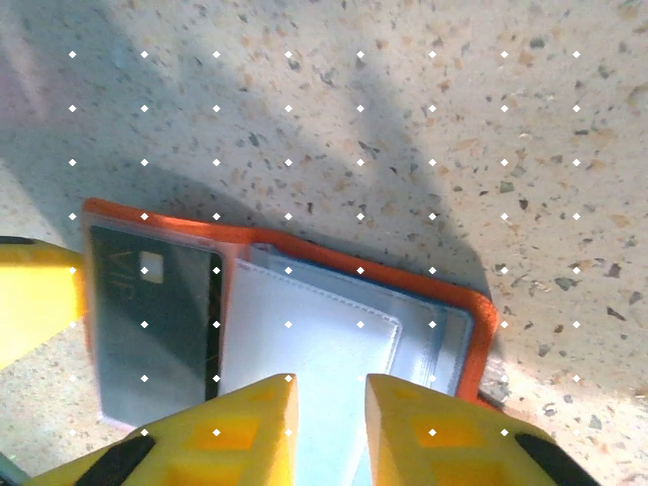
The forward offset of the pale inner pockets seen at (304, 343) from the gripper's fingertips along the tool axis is 3 centimetres.
